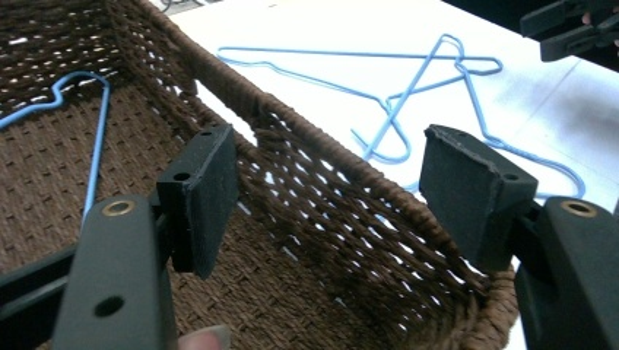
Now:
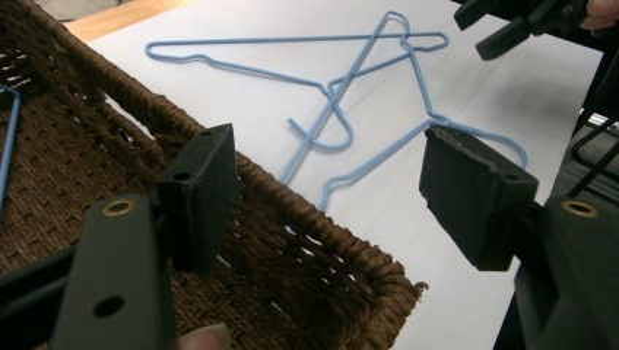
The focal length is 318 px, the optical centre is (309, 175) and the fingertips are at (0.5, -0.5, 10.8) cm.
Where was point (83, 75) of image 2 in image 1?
[189, 71]
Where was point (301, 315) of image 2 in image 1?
[369, 312]
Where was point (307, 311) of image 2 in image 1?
[380, 307]
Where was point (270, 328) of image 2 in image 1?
[337, 322]
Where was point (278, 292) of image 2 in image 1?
[349, 288]
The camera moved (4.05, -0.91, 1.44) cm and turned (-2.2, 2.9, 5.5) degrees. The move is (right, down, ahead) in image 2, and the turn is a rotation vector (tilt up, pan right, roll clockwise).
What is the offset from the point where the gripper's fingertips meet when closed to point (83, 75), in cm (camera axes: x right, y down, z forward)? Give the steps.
Match in image 1: (189, 71)
Lens distortion: small
Without the rotation = (189, 71) rotated by (2.2, -2.9, -5.5) degrees = (158, 68)
Disparity in x = 158 - 83 = 75 px
Pixels from centre = 158 - 309 = -151 px
Depth = (focal length * move right - pixels from centre * move ahead) / disparity = (318 * 4.05 - (-151) * 1.44) / 75 = (1287.9 - (-217.44)) / 75 = 1505.34 / 75 = 20.1 cm
Right of the camera = (x - centre x) * depth / focal length = (83 - 309) * 20.1 / 318 = -14.3 cm
Down from the camera = (y - centre y) * depth / focal length = (75 - 175) * 20.1 / 318 = -6.3 cm
Offset = (right, down, depth) - fingertips = (-14.3, -6.3, 20.1) - (0.5, -0.5, 10.8) = (-14.8, -5.8, 9.3) cm
Between the fingers? no
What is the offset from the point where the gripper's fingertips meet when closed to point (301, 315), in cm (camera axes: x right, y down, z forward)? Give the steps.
Match in image 1: (369, 312)
Lens distortion: small
Without the rotation = (369, 312) rotated by (2.2, -2.9, -5.5) degrees = (364, 291)
Disparity in x = 364 - 301 = 63 px
Pixels from centre = 364 - 309 = 55 px
Depth = (focal length * move right - pixels from centre * move ahead) / disparity = (318 * 4.05 - 55 * 1.44) / 63 = (1287.9 - 79.2) / 63 = 1208.7 / 63 = 19.2 cm
Right of the camera = (x - centre x) * depth / focal length = (301 - 309) * 19.2 / 318 = -0.5 cm
Down from the camera = (y - centre y) * depth / focal length = (315 - 175) * 19.2 / 318 = 8.5 cm
Offset = (right, down, depth) - fingertips = (-0.5, 8.5, 19.2) - (0.5, -0.5, 10.8) = (-1.0, 9.0, 8.4) cm
Between the fingers? no
